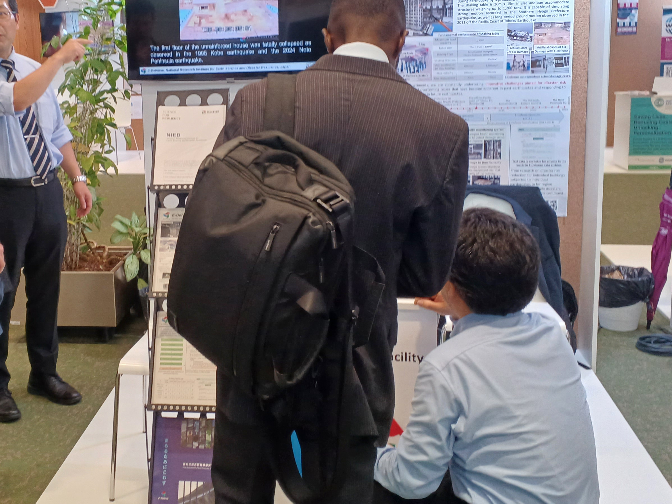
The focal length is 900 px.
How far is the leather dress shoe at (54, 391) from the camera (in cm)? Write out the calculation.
Edges: (29, 379), (82, 398)
Real size across the view ~ 23.8 cm
Size in the image = sqrt((82 - 29)**2 + (398 - 379)**2) = 56 px
Distance = focal length * real size / size in the image = 900 * 23.8 / 56 = 382.5 cm
